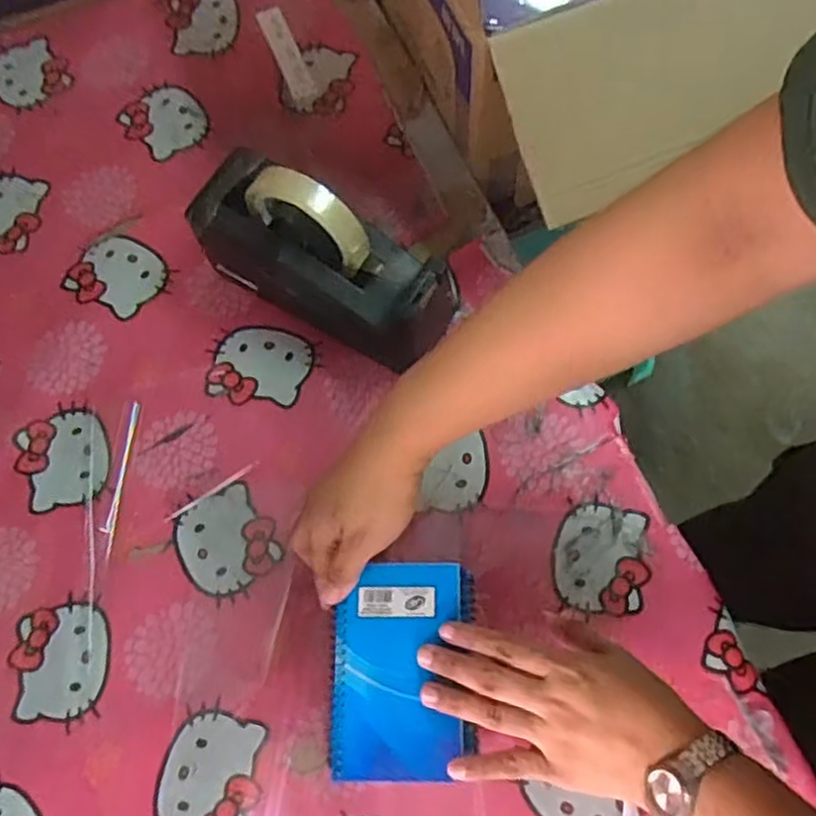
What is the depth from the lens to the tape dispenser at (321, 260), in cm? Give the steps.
Edges: (203, 186), (447, 331)
True size across the view ≈ 22.0 cm
Size in pixels = √((447 − 203)² + (331 − 186)²) = 284 px
Focal length ≈ 690 px
Distance from the camera = focal length × true size / size in pixels = 690 × 22.0 / 284 = 53.5 cm
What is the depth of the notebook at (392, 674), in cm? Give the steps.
Edges: (403, 562), (402, 783)
True size across the view ≈ 14.3 cm
Size in pixels = √((403 − 402)² + (783 − 562)²) = 221 px
Distance from the camera = focal length × true size / size in pixels = 690 × 14.3 / 221 = 44.6 cm
